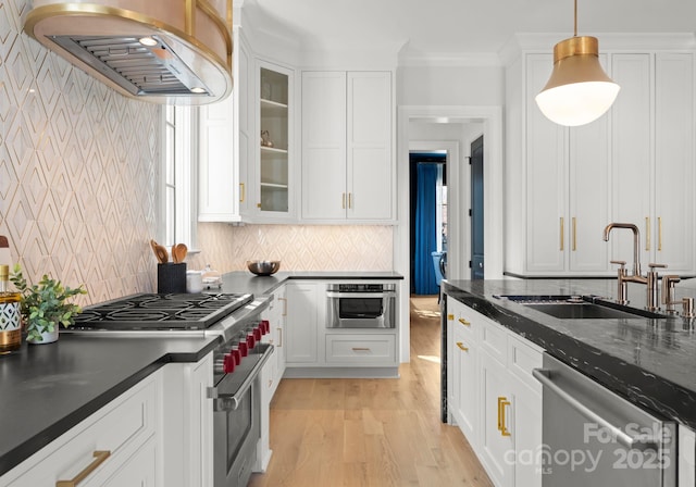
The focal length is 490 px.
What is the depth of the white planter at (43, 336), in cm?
139.1
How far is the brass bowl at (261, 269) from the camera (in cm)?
398.2
